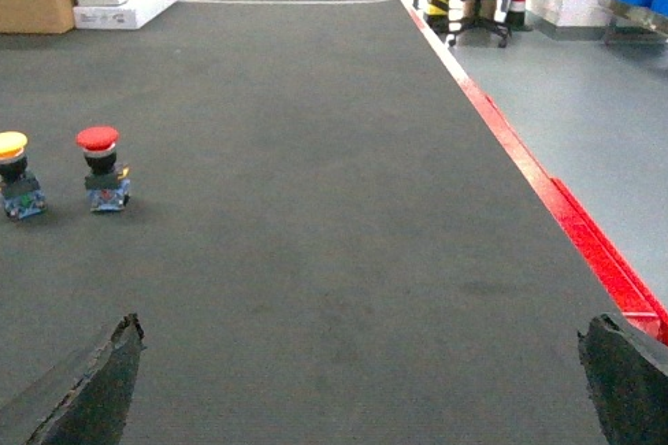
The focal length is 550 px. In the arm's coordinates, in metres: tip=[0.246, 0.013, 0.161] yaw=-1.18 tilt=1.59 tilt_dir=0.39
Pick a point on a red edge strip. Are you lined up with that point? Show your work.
Red edge strip: at (641, 306)
Spot straight below the gripper: below the picture
Error right in the picture ≈ 0.254 m
Error up in the picture ≈ 0.273 m
Picture right, in the arm's axes = (cos(yaw), sin(yaw)) = (cos(-1.18), sin(-1.18)) = (0.381, -0.925)
Picture up, in the arm's axes = (-sin(yaw), cos(yaw)) = (0.925, 0.381)
Move = error right × picture right + error up × picture up = 0.254 × (0.381, -0.925) + 0.273 × (0.925, 0.381) = (0.349, -0.131) m
New position = tip + move = (0.246, 0.013) + (0.349, -0.131) = (0.595, -0.118) m
Length of the move = √(0.349² + (-0.131)²) = 0.373 m
Lined up (within 0.02 m)? 0.373 ≥ 0.02, so no
